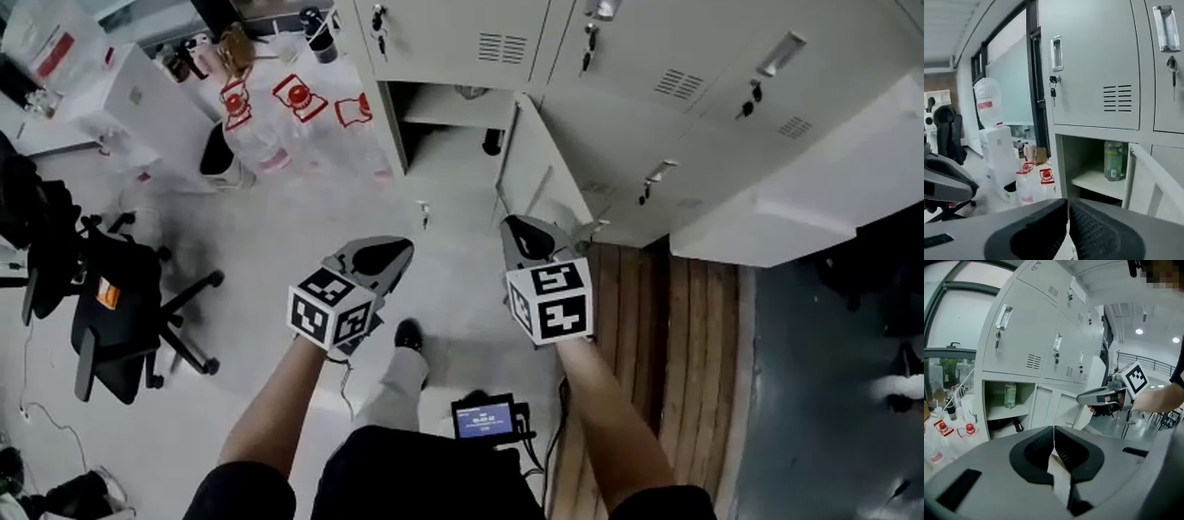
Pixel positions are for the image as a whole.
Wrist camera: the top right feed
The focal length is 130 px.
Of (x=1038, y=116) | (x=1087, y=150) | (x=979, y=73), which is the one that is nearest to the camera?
(x=1087, y=150)

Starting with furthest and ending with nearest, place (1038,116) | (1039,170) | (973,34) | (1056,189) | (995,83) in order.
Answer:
(973,34) > (1038,116) > (995,83) > (1039,170) > (1056,189)

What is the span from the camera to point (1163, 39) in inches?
7.20

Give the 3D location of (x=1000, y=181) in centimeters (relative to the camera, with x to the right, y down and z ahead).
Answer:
(-62.1, 58.6, 140.3)

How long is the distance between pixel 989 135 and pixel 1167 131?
1.414 m

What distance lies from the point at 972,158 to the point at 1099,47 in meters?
3.678

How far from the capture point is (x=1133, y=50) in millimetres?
236

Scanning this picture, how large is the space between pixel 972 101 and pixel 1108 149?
4002 mm

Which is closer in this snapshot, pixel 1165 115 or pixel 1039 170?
pixel 1165 115

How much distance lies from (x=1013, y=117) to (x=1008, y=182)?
3.571ft

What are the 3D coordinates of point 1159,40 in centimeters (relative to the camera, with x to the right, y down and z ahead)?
(21.6, -19.2, 19.0)

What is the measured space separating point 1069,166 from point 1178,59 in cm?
49.3

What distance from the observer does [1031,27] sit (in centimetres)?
139.6

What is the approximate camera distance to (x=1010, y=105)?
2.159 m

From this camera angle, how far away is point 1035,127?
167.0cm

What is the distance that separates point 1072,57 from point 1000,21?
258.6 centimetres

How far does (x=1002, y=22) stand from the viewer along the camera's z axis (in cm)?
192.7

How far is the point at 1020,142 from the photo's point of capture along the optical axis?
1.783 meters

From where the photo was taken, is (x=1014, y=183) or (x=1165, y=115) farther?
(x=1014, y=183)

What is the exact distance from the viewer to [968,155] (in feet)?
10.875

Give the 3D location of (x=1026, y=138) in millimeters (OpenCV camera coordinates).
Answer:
(-428, 132, 2014)

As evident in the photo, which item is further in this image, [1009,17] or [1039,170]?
[1009,17]

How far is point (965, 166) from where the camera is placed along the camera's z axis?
2.584 metres
